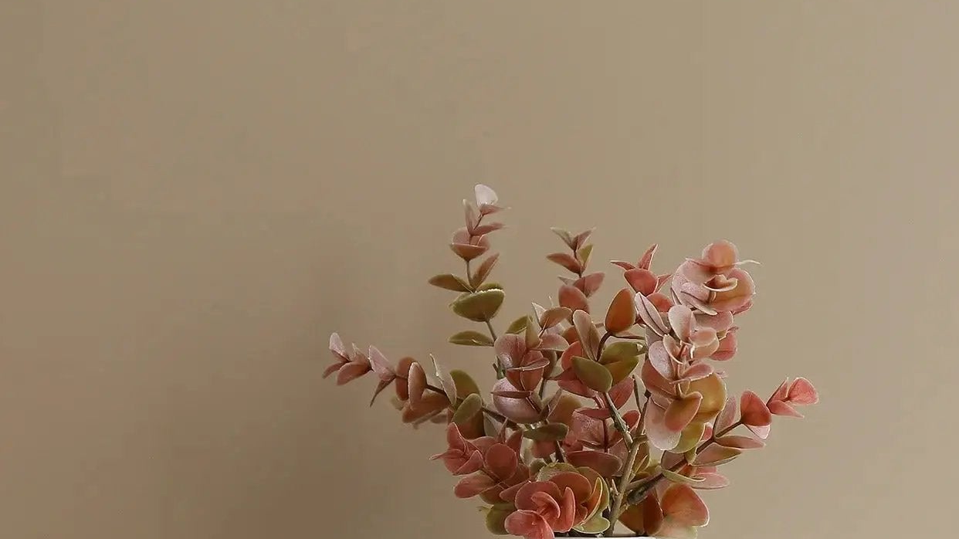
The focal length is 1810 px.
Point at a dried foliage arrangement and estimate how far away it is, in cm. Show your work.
Location: (586, 391)
Edge pixels: (326, 373), (815, 401)
Size in the image = √((815 - 326)² + (401 - 373)²) = 490 px
True size ≈ 26.2 cm
Depth = focal length · true size / size in the image = 1810 · 26.2 / 490 = 96.8 cm
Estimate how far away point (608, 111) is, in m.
1.121
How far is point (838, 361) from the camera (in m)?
1.113
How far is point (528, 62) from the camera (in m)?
1.122
